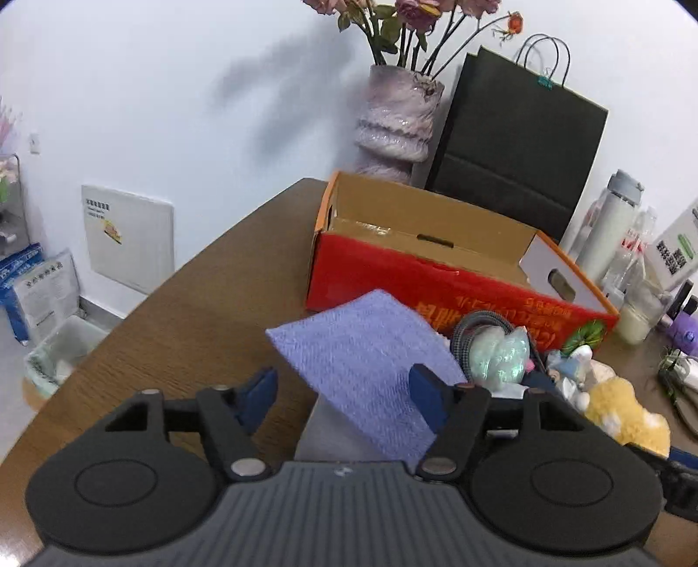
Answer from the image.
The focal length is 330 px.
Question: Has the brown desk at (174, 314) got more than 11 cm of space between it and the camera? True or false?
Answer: true

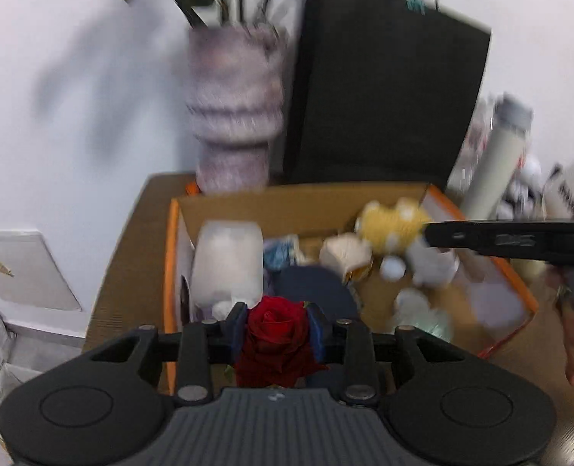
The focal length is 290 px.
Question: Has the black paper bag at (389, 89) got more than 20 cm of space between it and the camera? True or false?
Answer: true

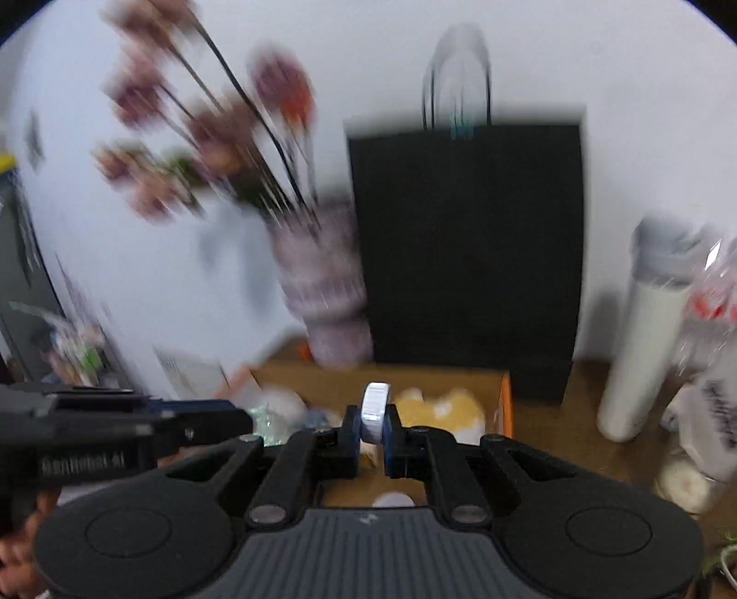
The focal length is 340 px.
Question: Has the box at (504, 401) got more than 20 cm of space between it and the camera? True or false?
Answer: true

